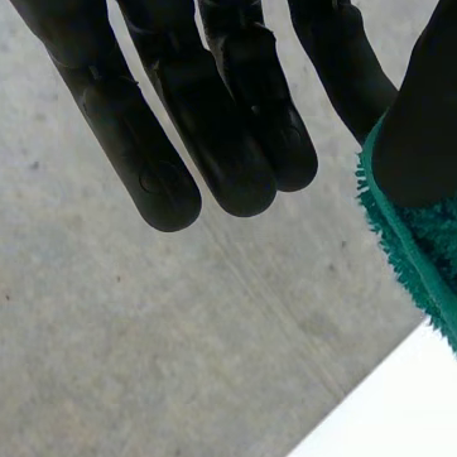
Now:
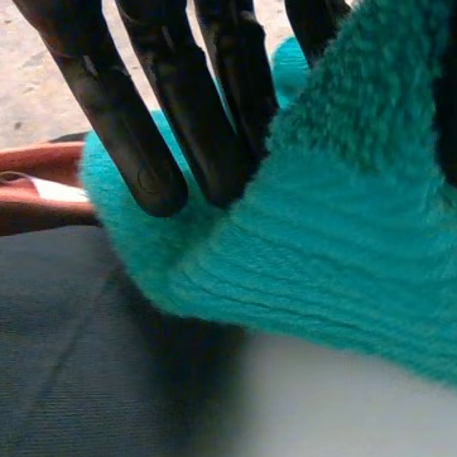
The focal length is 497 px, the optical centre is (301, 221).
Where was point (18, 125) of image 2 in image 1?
[178, 453]
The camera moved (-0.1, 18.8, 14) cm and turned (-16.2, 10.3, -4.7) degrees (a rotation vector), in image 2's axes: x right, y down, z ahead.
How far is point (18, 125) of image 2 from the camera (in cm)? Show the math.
In image 1: (178, 453)
Lens distortion: small
With the camera's turn undone = (178, 453) rotated by (16.2, -10.3, 4.7) degrees = (79, 293)
Shift in y = 293 - 125 = 168 px
Pixels from centre = 293 - 221 = 72 px
Depth = (focal length * move down - pixels from centre * move ahead) / shift = (497 * 18.8 - 72 * 14) / 168 = (9343.6 - 1008) / 168 = 8335.6 / 168 = 49.6 cm
